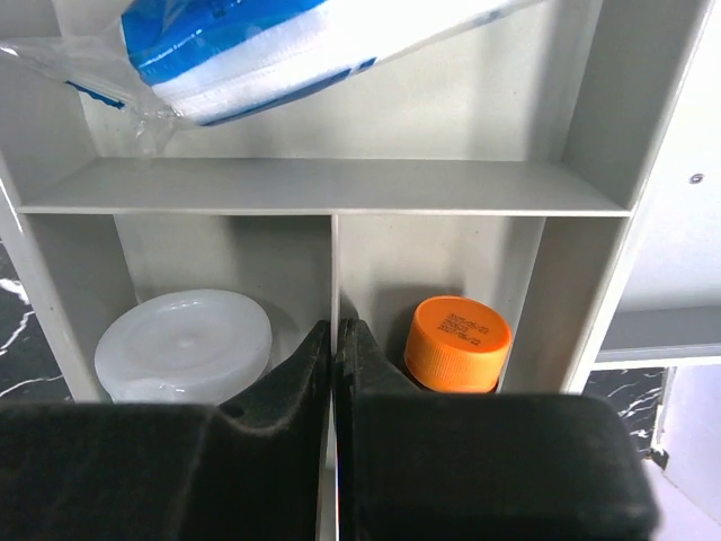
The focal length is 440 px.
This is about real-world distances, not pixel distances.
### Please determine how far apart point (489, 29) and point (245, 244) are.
9.3 cm

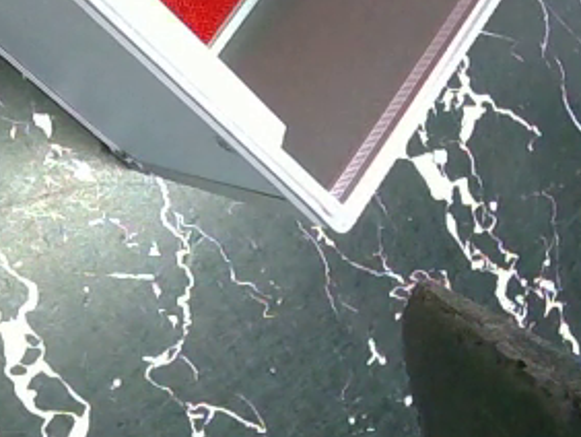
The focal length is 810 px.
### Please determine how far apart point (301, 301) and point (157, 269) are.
7.0 cm

